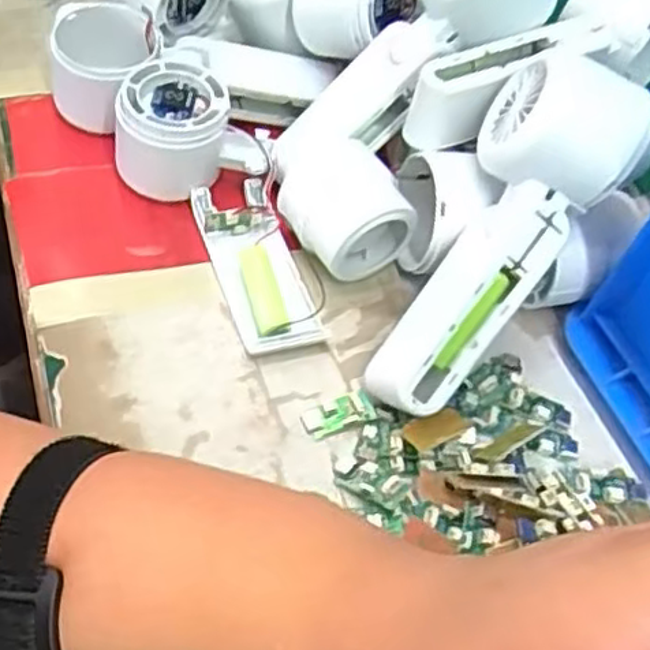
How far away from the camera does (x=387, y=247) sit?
0.428 m

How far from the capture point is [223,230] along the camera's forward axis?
1.392 feet

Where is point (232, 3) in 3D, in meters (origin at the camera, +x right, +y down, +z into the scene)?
(-0.055, -0.184, 0.479)

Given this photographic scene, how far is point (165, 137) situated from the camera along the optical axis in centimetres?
41.0

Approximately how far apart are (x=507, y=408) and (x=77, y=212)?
23.0 cm

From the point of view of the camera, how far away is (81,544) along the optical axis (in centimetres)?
24.0

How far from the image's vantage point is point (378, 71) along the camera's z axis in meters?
0.436

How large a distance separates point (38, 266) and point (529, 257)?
22.3cm

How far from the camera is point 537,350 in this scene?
430 millimetres

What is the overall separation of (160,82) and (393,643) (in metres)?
0.311

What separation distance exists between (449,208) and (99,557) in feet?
0.770

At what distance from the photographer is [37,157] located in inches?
17.34

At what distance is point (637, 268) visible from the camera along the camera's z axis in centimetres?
39.2

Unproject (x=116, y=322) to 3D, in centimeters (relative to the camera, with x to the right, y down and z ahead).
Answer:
(-10.0, -0.1, 38.4)

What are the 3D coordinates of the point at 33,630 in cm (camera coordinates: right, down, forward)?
(-8.7, 9.2, 23.7)

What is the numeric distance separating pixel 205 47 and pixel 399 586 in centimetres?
34.6

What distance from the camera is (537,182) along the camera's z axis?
1.237 ft

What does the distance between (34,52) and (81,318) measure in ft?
0.676
